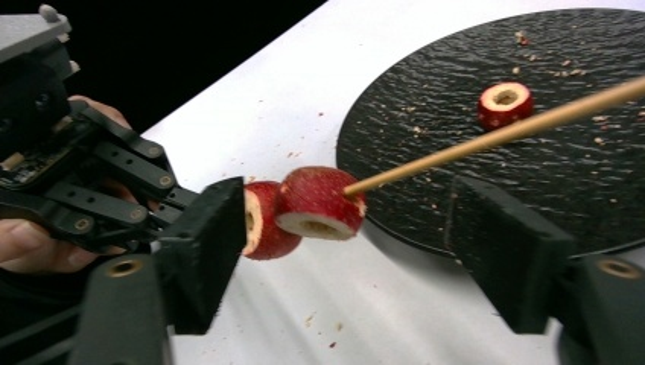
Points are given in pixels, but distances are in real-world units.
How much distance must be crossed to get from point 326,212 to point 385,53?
0.296m

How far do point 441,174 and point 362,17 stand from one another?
31.5 centimetres

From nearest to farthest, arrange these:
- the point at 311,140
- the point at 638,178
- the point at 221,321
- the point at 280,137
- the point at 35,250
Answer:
1. the point at 638,178
2. the point at 35,250
3. the point at 221,321
4. the point at 311,140
5. the point at 280,137

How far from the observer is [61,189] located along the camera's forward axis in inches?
6.04

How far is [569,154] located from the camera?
17.0 centimetres

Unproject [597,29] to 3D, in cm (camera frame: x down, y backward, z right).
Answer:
(-9.7, -20.9, 17.5)

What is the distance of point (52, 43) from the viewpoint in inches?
5.91

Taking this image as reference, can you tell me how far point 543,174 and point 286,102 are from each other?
0.262 meters

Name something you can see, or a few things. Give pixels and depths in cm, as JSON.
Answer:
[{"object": "skewered fruit", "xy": [320, 203], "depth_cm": 9.3}]

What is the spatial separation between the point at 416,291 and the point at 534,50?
187mm

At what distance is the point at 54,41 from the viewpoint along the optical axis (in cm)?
15.0

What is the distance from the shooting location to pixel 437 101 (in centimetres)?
24.2

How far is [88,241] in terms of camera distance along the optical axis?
14.8 centimetres

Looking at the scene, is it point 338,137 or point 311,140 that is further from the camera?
point 311,140

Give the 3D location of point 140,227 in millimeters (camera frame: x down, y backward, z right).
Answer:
(20, -147, -81)

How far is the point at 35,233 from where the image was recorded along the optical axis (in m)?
0.161

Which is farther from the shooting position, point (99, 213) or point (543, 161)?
point (543, 161)

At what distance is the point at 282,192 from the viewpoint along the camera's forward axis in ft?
0.329
